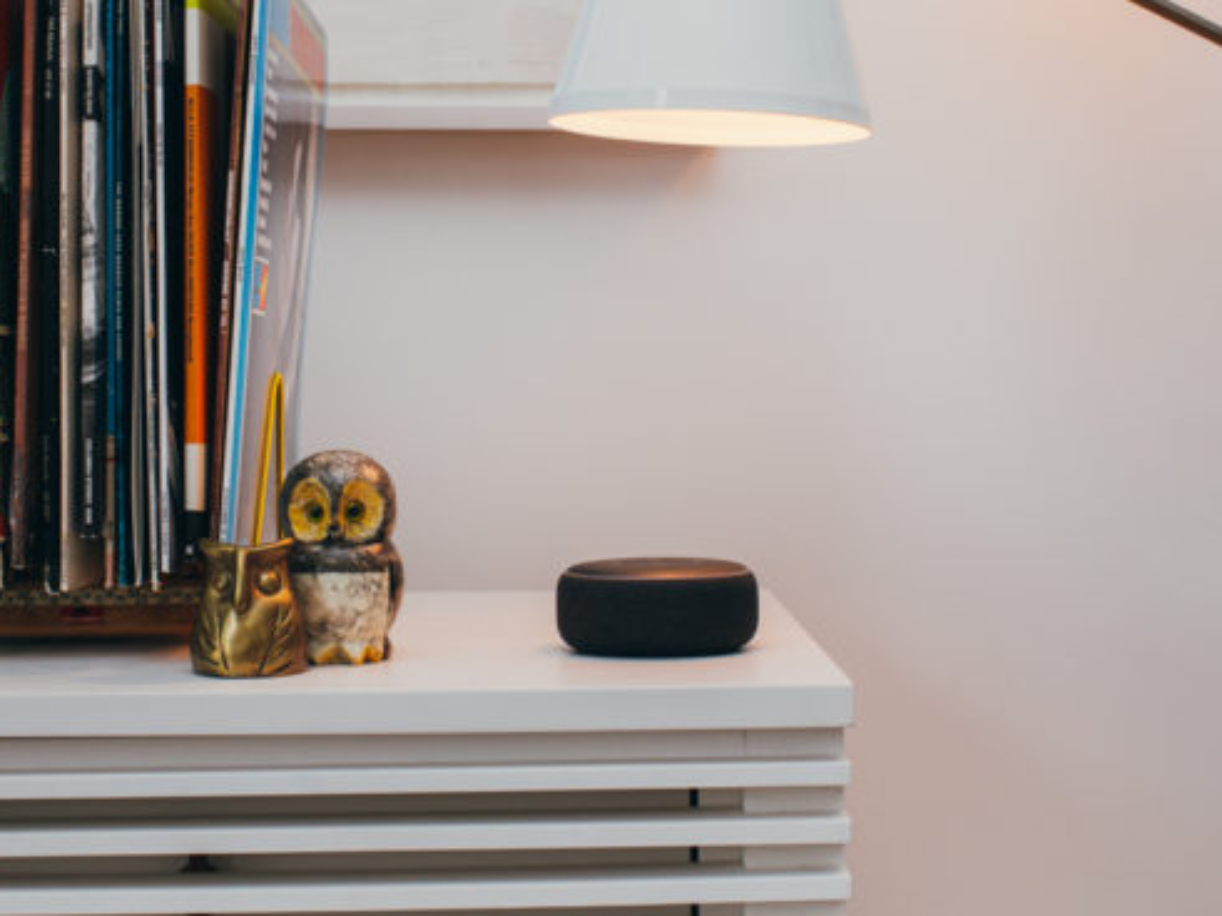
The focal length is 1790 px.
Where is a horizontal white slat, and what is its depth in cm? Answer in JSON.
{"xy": [242, 897], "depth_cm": 81.9}
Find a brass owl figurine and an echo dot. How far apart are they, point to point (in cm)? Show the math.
Brass owl figurine: pixel (344, 556), depth ≈ 88.8 cm
Echo dot: pixel (655, 606), depth ≈ 88.2 cm
Gap in the image plane ≈ 15.6 cm
Depth gap = 88.8 − 88.2 = 0.6 cm
Total distance = √(gap in the image plane² + depth gap²) = √(15.6² + 0.6²) = 15.6 cm
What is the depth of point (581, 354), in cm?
123.8
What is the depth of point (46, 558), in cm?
92.7
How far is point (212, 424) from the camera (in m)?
0.91
